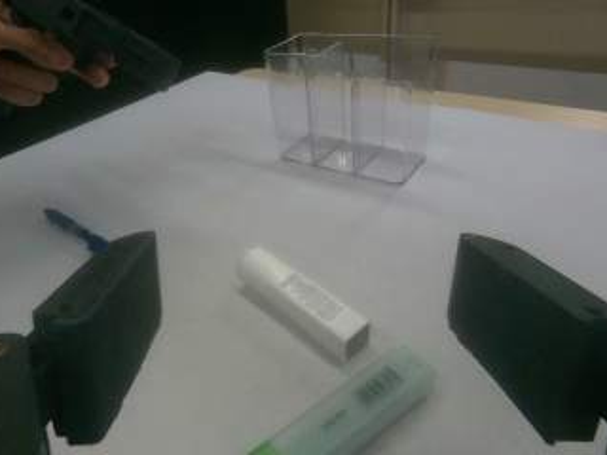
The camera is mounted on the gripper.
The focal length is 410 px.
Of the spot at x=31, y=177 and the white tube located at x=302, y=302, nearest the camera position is the white tube located at x=302, y=302.
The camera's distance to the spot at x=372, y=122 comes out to 32.4 centimetres.
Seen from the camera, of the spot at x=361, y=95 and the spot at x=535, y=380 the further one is the spot at x=361, y=95.
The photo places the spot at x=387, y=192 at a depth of 34.3 centimetres.
